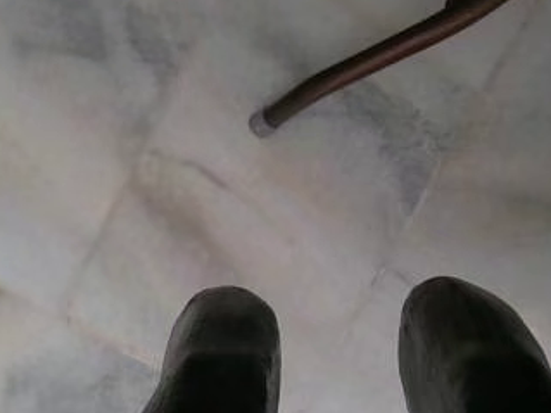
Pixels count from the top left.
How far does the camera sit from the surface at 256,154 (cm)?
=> About 69.5 centimeters
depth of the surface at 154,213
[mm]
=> About 705 millimeters
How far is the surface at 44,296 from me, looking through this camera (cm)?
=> About 71.5 centimeters
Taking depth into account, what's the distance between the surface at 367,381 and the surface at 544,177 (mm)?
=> About 247 millimeters
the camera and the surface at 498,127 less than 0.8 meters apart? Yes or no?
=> Yes
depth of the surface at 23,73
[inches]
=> About 30.1 inches
